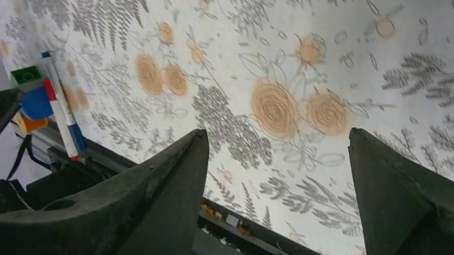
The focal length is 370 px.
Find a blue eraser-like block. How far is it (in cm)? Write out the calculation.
Position in the image: (36, 110)
Opposite edges: (29, 90), (39, 119)
Size in the image = √((39 - 29)² + (119 - 90)²) = 31 px
Actual size ≈ 4.0 cm
Depth = focal length × actual size / size in the image = 370 × 4.0 / 31 = 47.7 cm
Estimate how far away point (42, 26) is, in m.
0.460
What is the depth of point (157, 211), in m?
0.089
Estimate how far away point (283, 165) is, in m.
0.260
